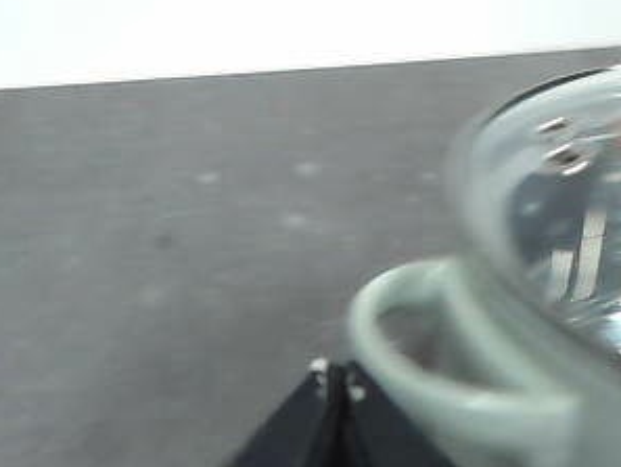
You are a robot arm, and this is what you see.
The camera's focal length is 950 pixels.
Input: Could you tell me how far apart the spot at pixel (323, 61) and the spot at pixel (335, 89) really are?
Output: ~52 millimetres
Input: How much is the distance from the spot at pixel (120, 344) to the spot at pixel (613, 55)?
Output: ~522 millimetres
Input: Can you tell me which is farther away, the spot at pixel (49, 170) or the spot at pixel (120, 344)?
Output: The spot at pixel (49, 170)
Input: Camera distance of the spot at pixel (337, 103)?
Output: ~707 millimetres
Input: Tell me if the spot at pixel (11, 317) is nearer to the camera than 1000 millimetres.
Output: Yep
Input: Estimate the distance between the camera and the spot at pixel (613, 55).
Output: ~787 millimetres
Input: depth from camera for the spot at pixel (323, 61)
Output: ~776 millimetres
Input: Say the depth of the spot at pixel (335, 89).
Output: ~733 millimetres
